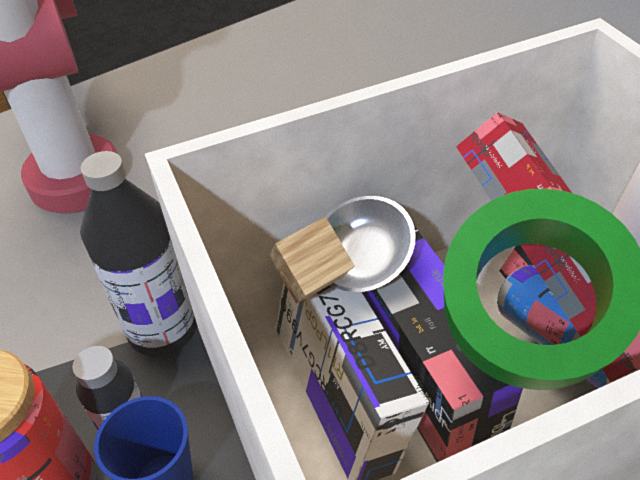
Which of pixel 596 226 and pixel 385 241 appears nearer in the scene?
pixel 596 226

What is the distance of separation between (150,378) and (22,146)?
0.408 m

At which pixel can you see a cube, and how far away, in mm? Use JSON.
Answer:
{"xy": [310, 259], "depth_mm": 487}

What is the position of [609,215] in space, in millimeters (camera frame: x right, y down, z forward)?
(170, -14, 395)

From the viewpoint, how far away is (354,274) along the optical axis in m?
0.545

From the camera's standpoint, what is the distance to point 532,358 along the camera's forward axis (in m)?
0.377

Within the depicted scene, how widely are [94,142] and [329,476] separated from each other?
482 millimetres

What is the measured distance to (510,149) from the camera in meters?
0.473

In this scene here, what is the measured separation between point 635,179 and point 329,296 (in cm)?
23.5

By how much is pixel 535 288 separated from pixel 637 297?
0.566 ft

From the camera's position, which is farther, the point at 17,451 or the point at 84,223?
the point at 84,223

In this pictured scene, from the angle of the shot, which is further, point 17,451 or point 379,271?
point 379,271

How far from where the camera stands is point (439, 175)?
0.614 metres

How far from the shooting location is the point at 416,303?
52.3 centimetres

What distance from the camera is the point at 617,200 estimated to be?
615 mm

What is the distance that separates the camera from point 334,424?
1.752 ft

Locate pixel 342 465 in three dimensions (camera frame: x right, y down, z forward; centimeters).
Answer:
(1.8, 17.8, 53.3)

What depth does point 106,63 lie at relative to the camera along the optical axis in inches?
100.92
